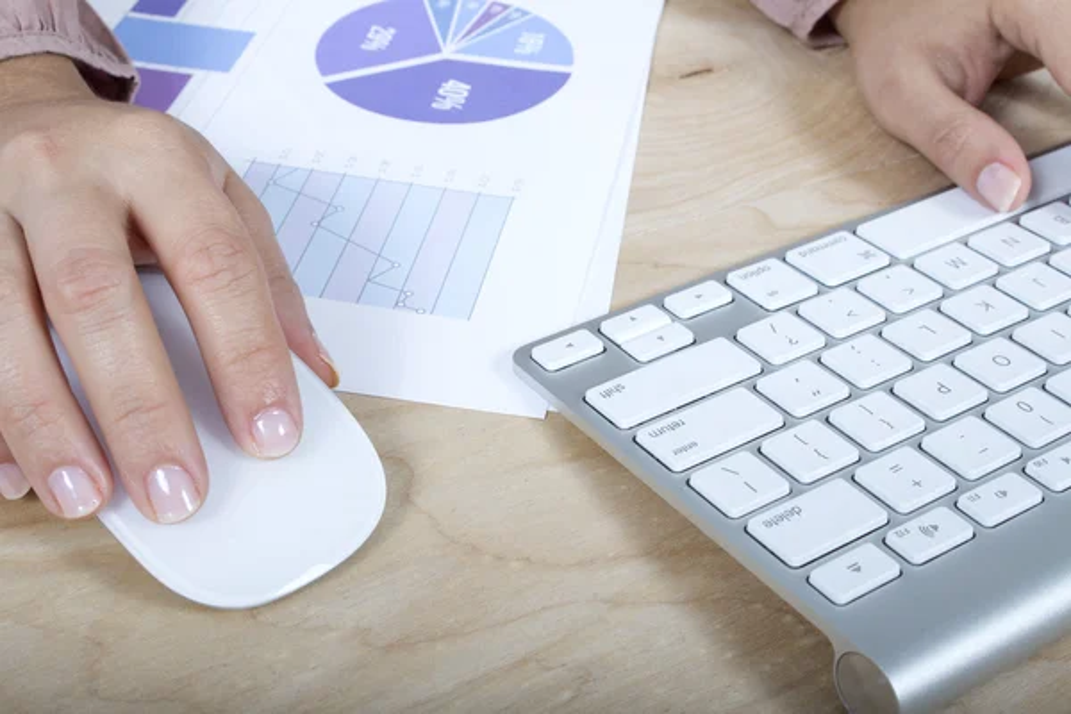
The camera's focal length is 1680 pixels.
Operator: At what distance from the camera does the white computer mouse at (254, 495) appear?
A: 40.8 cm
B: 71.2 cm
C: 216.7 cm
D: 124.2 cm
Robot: A: 40.8 cm
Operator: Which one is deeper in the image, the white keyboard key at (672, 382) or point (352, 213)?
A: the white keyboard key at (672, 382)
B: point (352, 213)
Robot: B: point (352, 213)
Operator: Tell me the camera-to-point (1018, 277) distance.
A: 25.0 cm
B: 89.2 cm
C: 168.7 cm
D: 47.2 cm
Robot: D: 47.2 cm
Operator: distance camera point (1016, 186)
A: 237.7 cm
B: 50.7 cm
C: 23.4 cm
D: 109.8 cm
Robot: B: 50.7 cm
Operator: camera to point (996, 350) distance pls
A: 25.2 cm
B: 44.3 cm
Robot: B: 44.3 cm
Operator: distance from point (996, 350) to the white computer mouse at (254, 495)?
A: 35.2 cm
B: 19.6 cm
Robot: B: 19.6 cm
